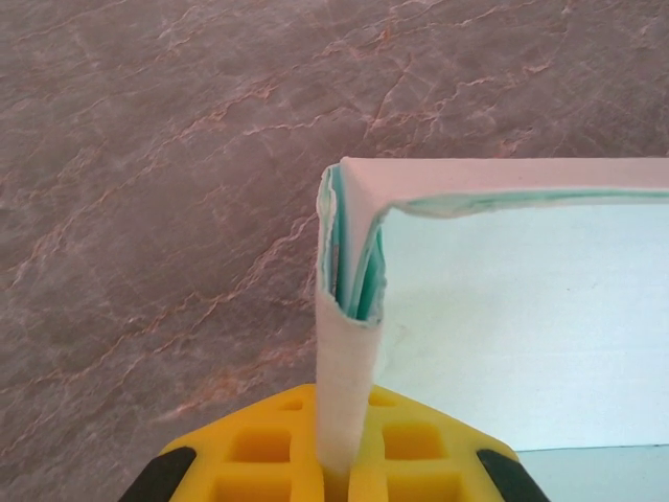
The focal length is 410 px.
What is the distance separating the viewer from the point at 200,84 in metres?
0.194

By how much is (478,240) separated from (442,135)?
0.110 meters

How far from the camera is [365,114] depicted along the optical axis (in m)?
0.188

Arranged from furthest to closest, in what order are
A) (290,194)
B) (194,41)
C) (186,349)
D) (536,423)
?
(194,41) > (290,194) > (186,349) > (536,423)

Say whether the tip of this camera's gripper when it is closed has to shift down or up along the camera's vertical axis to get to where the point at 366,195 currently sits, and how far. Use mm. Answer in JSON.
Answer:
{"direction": "up", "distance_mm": 44}

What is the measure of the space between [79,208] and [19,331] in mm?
53

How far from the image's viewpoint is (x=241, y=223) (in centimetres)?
16.9

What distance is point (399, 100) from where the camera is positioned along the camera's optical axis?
0.624ft

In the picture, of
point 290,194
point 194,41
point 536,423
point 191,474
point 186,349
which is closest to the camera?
point 191,474

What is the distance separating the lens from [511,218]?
0.279 feet

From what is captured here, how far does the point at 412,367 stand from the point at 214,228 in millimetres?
99

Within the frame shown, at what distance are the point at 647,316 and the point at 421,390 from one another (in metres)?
0.061

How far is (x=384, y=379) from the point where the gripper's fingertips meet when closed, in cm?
2.2

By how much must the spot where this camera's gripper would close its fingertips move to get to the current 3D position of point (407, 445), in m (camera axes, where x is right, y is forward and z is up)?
(0.012, -0.022, 0.001)

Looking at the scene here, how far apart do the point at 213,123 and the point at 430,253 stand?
136 millimetres

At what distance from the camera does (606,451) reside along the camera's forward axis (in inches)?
5.34

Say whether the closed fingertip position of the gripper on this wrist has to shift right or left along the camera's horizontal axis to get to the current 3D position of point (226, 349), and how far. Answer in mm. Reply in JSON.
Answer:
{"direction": "left", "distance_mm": 39}

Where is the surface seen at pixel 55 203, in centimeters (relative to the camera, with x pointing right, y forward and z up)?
(-11.6, 17.2, 2.1)

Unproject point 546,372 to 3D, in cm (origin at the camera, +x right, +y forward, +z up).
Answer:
(6.1, 11.4, -3.4)

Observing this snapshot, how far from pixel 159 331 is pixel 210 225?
46 millimetres

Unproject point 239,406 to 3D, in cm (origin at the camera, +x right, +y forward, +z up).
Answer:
(-3.2, 14.4, -5.4)

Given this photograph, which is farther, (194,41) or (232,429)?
(194,41)

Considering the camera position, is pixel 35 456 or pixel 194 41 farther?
pixel 194 41

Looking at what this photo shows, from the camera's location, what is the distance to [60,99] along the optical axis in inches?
7.52

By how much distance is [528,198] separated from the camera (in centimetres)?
6.7

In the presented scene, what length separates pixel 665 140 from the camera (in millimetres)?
183

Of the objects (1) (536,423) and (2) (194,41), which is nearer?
(1) (536,423)
